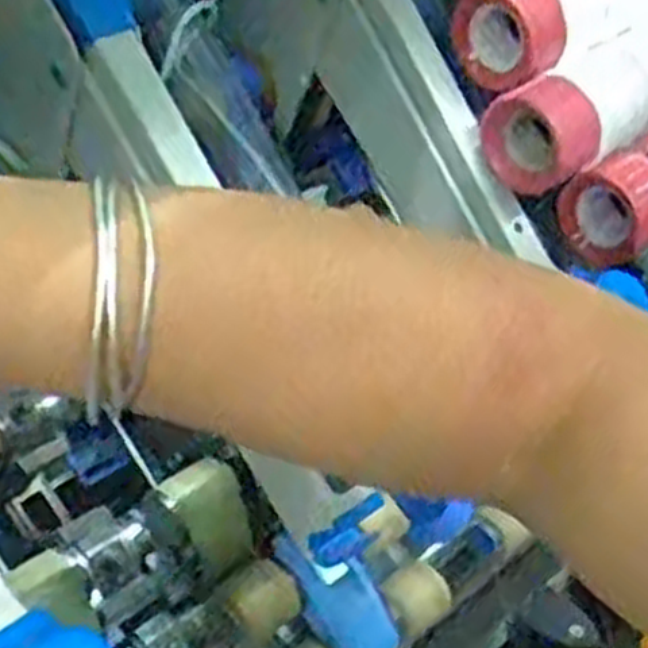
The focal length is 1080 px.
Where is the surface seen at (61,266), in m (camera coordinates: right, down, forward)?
(-0.066, -0.014, 0.288)

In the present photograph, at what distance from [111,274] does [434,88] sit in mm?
243

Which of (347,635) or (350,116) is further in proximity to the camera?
(350,116)

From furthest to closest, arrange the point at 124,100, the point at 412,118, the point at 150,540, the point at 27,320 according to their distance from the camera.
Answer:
the point at 412,118 > the point at 150,540 > the point at 124,100 > the point at 27,320

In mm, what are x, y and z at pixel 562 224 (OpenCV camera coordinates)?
(111, -45, 501)

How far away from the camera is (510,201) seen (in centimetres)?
49.0

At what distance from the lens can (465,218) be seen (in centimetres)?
49.9

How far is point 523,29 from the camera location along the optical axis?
1.557 ft

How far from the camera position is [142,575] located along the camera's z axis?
44.4cm

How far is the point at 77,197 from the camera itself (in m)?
0.301

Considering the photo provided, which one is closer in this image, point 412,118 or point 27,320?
point 27,320

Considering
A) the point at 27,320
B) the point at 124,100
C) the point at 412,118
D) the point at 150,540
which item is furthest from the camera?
the point at 412,118

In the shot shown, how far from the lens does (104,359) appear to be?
0.952 feet

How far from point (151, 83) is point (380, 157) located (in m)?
0.142

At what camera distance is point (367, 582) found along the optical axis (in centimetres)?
46.8

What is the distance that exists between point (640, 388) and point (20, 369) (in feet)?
0.537

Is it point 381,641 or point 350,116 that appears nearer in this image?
point 381,641

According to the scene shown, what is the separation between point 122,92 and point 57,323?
148mm

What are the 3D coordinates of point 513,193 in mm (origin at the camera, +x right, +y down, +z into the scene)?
(86, -58, 490)

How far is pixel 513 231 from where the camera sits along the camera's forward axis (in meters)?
0.493

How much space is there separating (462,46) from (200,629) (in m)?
0.282

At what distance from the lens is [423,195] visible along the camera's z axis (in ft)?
1.682

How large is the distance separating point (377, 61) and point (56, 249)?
25.4 centimetres
